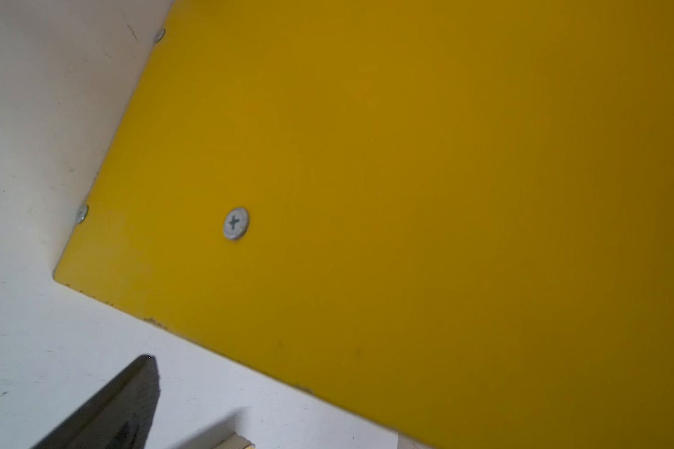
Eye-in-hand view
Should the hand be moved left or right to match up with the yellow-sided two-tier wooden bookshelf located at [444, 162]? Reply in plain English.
For alignment with the yellow-sided two-tier wooden bookshelf located at [444, 162], the direction of travel is right.
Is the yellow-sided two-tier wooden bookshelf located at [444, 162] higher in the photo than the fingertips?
Yes.
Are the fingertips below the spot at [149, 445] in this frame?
No.
